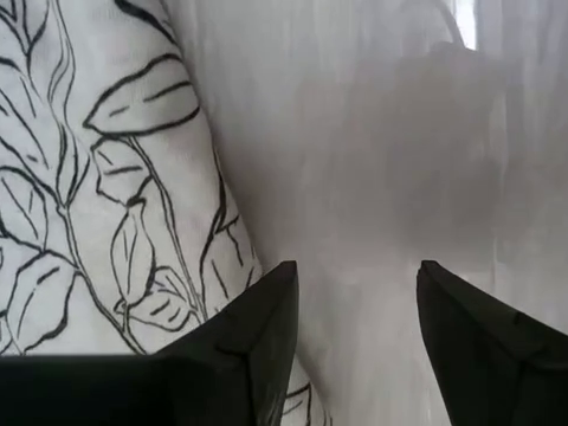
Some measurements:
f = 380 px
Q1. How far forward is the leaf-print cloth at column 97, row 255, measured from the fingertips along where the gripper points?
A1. Around 0.015 m forward.

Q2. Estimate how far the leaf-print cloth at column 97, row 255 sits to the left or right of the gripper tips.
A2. Approximately 0.082 m left.

